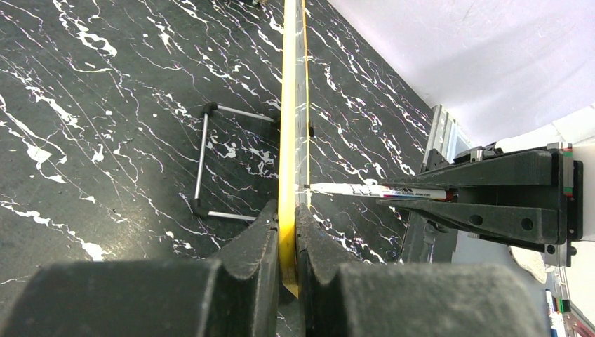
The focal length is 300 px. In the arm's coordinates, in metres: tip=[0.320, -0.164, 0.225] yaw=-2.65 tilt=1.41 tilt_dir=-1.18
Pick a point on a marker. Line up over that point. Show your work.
Marker: at (377, 191)
Going straight down, the gripper lands at: (175, 273)
Gap right in the image: about 0.118 m
Gap up in the image: about 0.056 m
Image right, in the arm's axes = (cos(yaw), sin(yaw)) = (cos(-2.65), sin(-2.65)) = (-0.882, -0.472)
Image up, in the arm's axes = (-sin(yaw), cos(yaw)) = (0.472, -0.882)
Move = gap right * image right + gap up * image up = 0.118 * (-0.882, -0.472) + 0.056 * (0.472, -0.882) = (-0.078, -0.105) m
New position = tip + move = (0.320, -0.164) + (-0.078, -0.105) = (0.242, -0.269) m
Length of the move = sqrt((-0.078)^2 + (-0.105)^2) = 0.131 m
Lined up before the move (within 0.02 m)? 0.131 >= 0.02, so no
